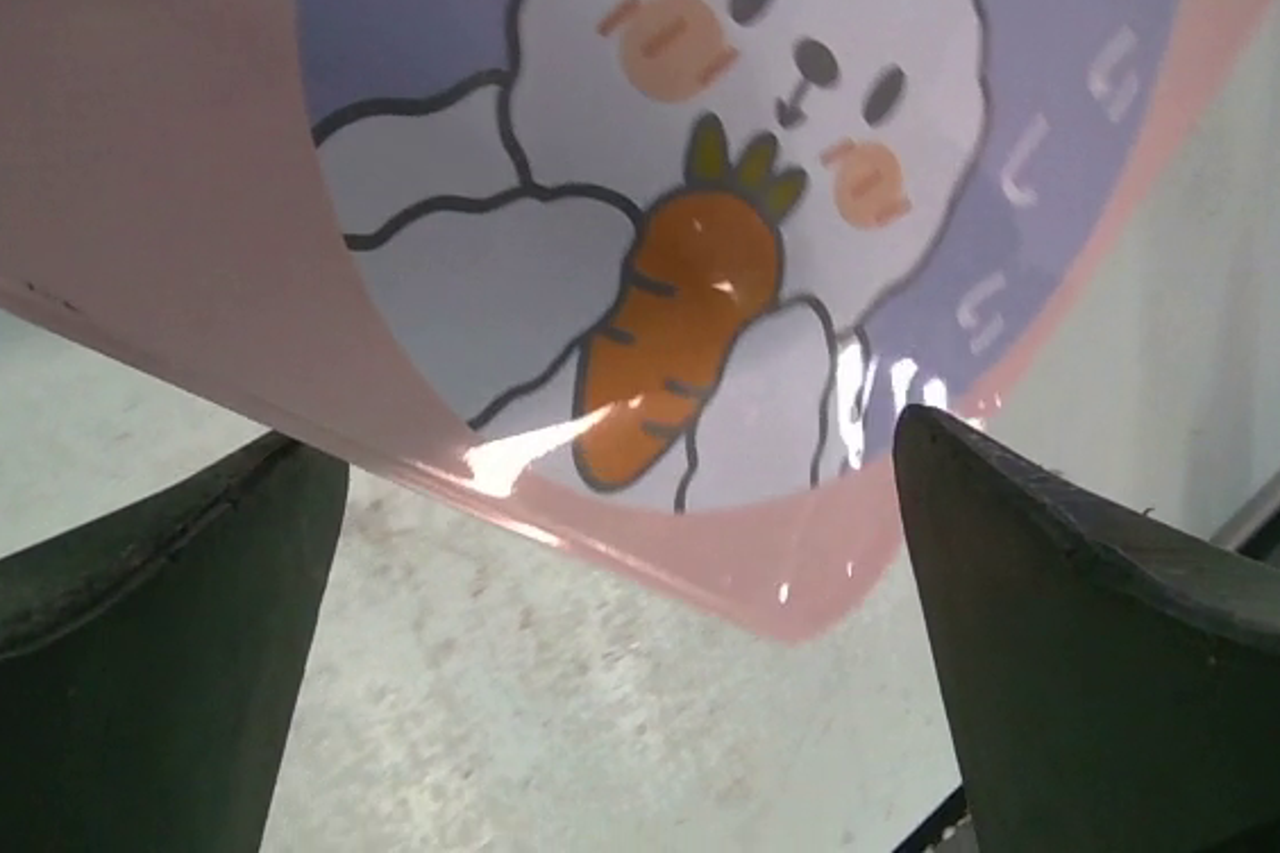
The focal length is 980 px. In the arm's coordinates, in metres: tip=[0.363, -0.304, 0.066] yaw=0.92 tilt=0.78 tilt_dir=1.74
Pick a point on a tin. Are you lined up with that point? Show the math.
Tin: pixel (189, 105)
Spot straight below the gripper: (619, 426)
Offset right in the picture ≈ -0.054 m
Offset up in the picture ≈ 0.053 m
Picture right, in the arm's axes = (cos(yaw), sin(yaw)) = (cos(0.92), sin(0.92)) = (0.606, 0.796)
Picture up, in the arm's axes = (-sin(yaw), cos(yaw)) = (-0.796, 0.606)
Move = offset right × picture right + offset up × picture up = -0.054 × (0.606, 0.796) + 0.053 × (-0.796, 0.606) = (-0.075, -0.011) m
Target = tip + move = (0.363, -0.304) + (-0.075, -0.011) = (0.288, -0.315) m
Distance to move = √((-0.075)² + (-0.011)²) = 0.076 m
Lined up (within 0.02 m)? 0.076 ≥ 0.02, so no
